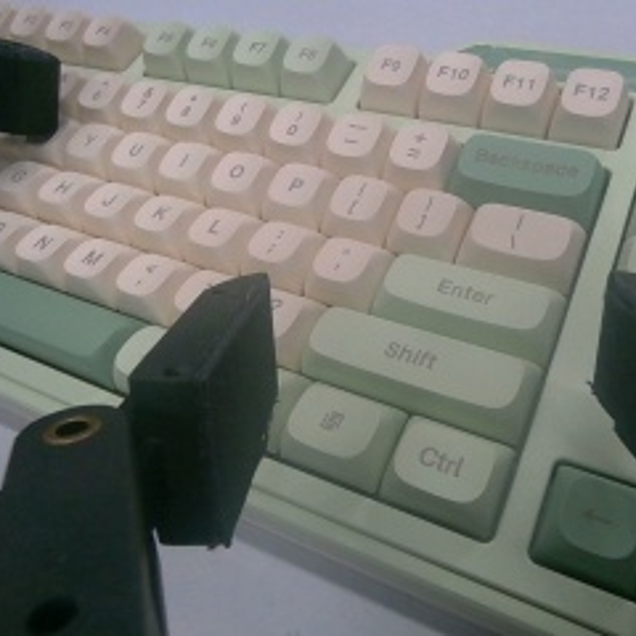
Give the depth of the Shift key at 449,380 relative to the camera. Report lengths in mm. A rough figure will do. Leave out the unit.
Answer:
117
How wide does the hand have to open to take the Shift key at 449,380, in mm? A rough figure will do. Leave out the unit.
Answer:
16
Longest visible extent of the Shift key at 449,380, in mm? A rough figure will do. Leave out the unit.
Answer:
49
How long would a straight line from the green space bar at 59,329 to the keyboard at 438,189 be, in mm? A rough figure will do. Leave out the unit.
Answer:
101
What depth does the camera see the green space bar at, in mm? A rough figure will do. Leave out the unit.
Answer:
142
